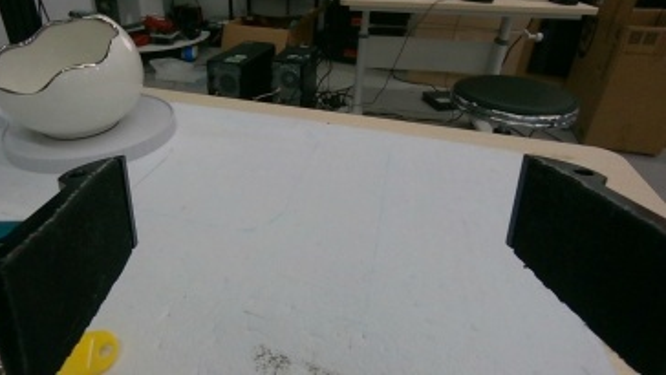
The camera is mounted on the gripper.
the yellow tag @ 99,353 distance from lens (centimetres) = 20
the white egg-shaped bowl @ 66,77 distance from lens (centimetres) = 33
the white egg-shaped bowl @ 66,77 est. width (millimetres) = 125
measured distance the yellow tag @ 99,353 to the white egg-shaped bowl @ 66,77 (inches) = 9
